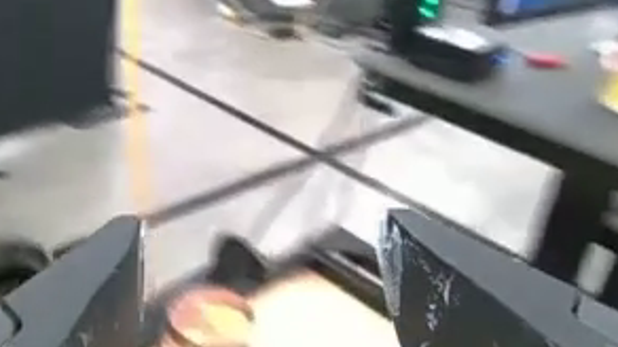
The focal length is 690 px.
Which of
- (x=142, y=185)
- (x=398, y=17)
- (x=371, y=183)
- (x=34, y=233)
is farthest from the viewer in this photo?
(x=371, y=183)

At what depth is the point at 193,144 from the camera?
3048mm

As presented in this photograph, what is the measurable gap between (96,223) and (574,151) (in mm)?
1776

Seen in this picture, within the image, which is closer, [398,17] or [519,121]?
[519,121]

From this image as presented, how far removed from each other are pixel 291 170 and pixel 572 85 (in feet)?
6.257

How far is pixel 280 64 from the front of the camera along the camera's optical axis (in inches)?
168.41

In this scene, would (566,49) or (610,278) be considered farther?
(566,49)

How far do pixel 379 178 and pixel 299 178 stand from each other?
0.377 m

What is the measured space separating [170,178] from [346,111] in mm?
1306

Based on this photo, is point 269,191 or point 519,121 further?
point 269,191

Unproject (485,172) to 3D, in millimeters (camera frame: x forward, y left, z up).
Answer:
(3371, -799, 12)

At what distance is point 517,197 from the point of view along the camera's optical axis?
3.198 m

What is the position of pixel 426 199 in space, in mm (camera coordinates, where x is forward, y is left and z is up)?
(3017, -475, -105)

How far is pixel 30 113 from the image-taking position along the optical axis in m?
2.683

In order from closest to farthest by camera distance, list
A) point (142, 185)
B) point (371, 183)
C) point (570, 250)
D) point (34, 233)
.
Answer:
point (570, 250)
point (34, 233)
point (142, 185)
point (371, 183)

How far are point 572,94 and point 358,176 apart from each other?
1.970 metres

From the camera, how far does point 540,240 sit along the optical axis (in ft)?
3.422

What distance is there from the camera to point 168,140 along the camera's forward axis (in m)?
3.041

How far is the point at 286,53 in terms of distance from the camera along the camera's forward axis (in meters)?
4.477

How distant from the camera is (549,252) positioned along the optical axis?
103.8 cm

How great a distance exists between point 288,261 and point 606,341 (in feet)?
2.433

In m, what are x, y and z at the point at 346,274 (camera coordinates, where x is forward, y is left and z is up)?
(0.815, -0.038, -0.114)

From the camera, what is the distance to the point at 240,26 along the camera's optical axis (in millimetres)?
4859
